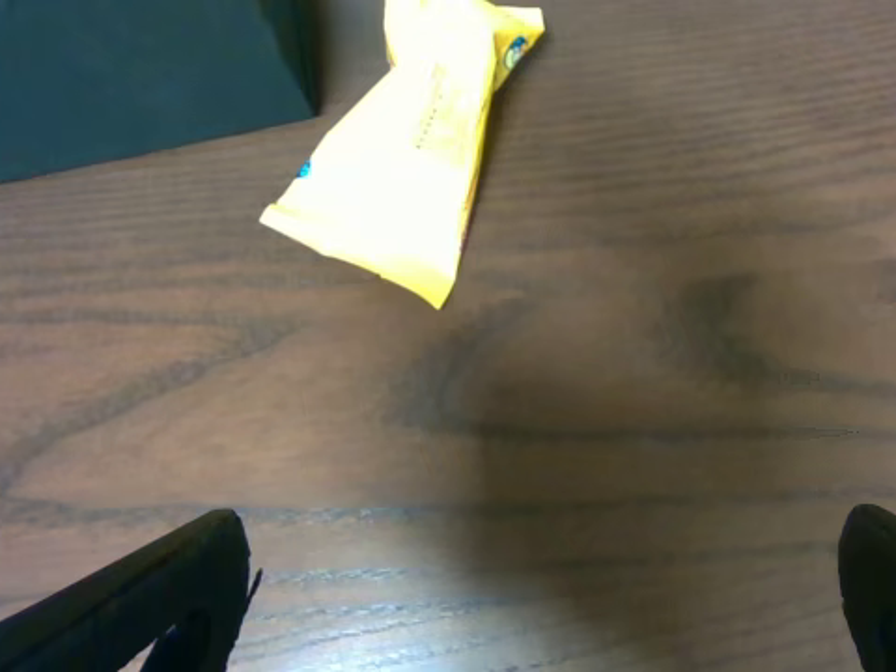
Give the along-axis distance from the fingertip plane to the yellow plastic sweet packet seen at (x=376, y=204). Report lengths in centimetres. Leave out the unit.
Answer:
13.1
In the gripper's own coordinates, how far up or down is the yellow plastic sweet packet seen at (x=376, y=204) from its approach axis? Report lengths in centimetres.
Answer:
up by 2.6
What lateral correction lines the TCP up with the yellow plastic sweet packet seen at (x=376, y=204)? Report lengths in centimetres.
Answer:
left by 5.4
